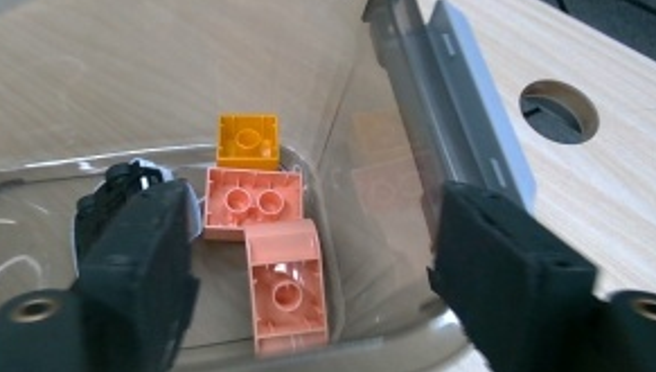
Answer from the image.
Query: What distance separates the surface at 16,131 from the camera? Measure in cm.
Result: About 25 cm.
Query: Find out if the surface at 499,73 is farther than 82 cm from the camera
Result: no
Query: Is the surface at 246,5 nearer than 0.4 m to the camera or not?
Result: yes
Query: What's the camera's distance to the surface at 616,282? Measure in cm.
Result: I'd say 28 cm.
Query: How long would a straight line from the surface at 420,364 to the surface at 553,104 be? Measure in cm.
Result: 27 cm
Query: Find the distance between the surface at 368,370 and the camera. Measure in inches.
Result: That's 4 in.
